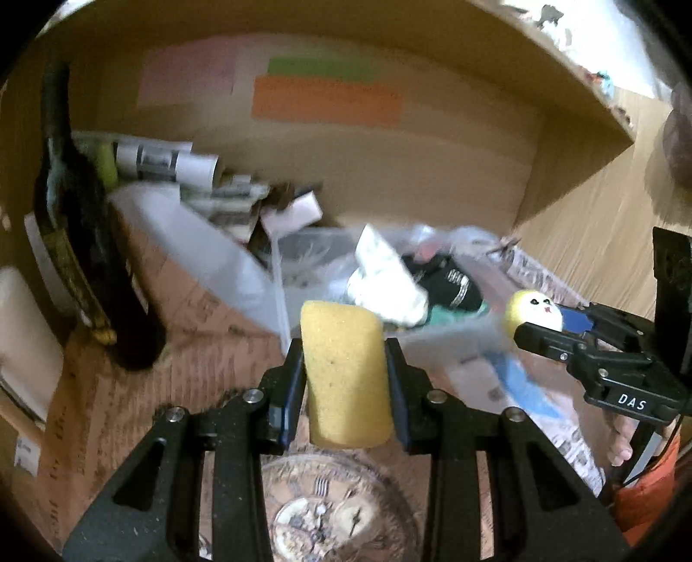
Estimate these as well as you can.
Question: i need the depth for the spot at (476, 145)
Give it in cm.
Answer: ~37.5 cm.

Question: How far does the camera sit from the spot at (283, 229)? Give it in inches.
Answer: ~12.6 in.

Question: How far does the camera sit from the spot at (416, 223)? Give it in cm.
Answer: ~45.0 cm.

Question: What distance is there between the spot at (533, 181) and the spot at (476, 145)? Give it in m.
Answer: ~0.167 m.

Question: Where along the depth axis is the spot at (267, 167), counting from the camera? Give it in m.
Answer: ~0.338 m.

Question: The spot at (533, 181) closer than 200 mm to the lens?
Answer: No.

